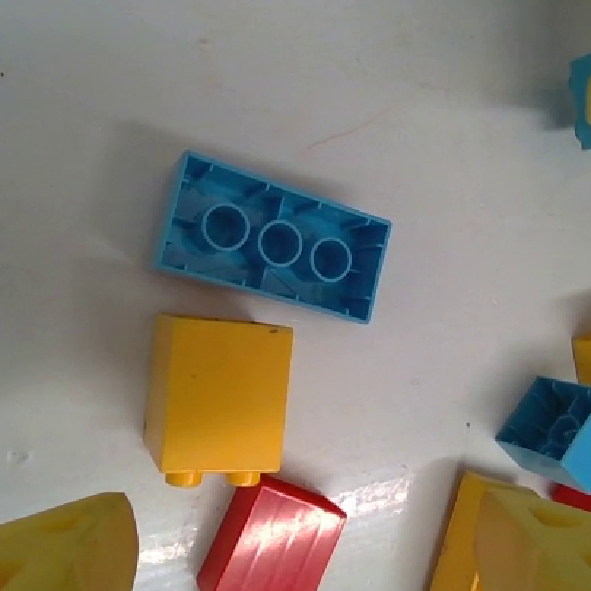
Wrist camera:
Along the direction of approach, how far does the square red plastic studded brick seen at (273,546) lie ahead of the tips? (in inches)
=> Roughly 2.0 inches.
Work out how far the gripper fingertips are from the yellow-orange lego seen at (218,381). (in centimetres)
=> Roughly 5.7 centimetres.
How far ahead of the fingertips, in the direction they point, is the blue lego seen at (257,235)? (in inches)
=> Roughly 3.2 inches.
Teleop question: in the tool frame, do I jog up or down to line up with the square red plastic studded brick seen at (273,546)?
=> Down.
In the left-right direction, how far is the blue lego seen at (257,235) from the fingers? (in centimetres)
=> 1.3 centimetres left.
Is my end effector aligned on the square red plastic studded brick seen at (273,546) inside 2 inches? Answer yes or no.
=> No.
